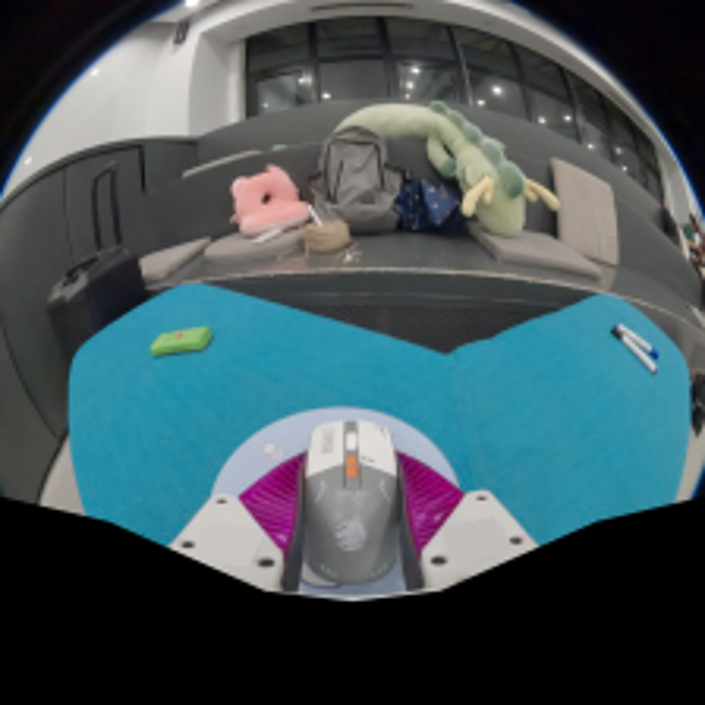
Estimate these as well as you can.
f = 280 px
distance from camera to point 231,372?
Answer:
33.2 cm
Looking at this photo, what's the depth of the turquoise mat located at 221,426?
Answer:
25.7 cm
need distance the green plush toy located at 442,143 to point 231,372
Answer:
109.3 cm
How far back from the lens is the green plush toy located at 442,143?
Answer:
80.2 cm
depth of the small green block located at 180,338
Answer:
37.5 cm
